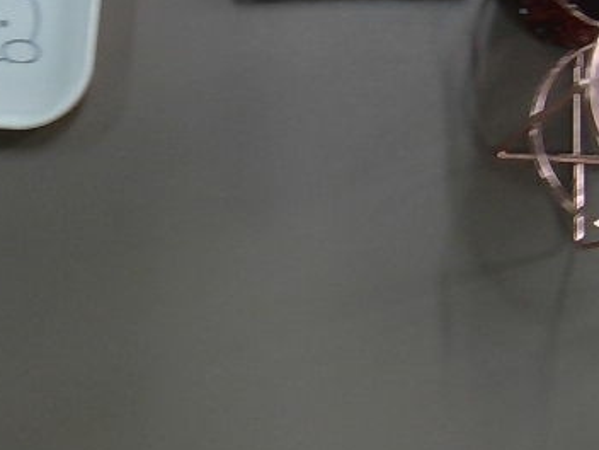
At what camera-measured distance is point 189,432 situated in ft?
1.213

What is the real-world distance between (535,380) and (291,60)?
0.197 meters

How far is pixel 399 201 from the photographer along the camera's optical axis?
0.390 m

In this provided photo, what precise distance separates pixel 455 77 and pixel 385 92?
0.037 metres

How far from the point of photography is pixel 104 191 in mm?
382

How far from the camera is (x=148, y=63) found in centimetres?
39.1

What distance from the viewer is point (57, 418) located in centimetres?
36.7

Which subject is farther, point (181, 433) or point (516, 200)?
point (516, 200)

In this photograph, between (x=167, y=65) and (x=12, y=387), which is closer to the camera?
(x=12, y=387)

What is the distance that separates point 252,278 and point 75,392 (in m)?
0.099

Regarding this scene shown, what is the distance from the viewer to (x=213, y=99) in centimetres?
39.1

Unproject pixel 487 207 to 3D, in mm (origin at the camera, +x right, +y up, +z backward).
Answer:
(93, 9, -392)

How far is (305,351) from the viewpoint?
1.239 feet

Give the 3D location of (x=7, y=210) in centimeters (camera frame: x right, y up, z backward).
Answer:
(-14.2, 0.7, -37.8)

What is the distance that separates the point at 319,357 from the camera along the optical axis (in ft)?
1.240

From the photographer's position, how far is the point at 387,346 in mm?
381

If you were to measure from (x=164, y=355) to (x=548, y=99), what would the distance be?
0.752 ft

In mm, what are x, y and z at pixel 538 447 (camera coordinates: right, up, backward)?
(113, -105, -379)

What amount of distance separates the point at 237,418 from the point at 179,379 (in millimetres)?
33

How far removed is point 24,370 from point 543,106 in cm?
28.3
